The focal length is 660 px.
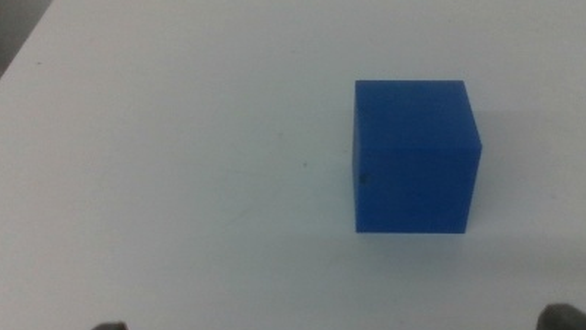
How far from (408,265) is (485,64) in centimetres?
16.6

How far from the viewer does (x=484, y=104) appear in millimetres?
358

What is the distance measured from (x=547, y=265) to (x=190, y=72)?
23.1 centimetres

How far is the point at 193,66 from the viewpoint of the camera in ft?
1.317

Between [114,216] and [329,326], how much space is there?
11.5 centimetres

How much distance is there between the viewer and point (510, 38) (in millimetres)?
412

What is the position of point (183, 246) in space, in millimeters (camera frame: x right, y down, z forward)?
(-47, 35, 288)

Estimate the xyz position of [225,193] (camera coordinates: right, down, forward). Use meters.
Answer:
(-0.032, 0.014, 0.313)

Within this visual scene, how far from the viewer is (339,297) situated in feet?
0.861

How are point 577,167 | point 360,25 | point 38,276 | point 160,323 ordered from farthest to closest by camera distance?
point 360,25, point 577,167, point 38,276, point 160,323

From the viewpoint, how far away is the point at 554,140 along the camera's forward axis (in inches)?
13.00

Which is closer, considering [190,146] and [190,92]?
[190,146]

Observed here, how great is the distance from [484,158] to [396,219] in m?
0.071

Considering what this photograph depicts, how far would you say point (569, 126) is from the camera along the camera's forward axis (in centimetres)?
33.9

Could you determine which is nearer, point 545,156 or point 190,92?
point 545,156

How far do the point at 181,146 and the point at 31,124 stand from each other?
85mm

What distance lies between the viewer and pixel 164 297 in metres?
0.266

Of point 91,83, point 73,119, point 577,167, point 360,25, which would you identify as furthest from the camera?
point 360,25

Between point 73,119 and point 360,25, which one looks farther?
point 360,25

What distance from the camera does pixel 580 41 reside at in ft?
1.330

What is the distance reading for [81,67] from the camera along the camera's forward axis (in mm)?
405

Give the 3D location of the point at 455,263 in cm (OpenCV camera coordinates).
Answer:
(6.8, 4.1, 27.3)

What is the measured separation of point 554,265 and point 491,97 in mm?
123
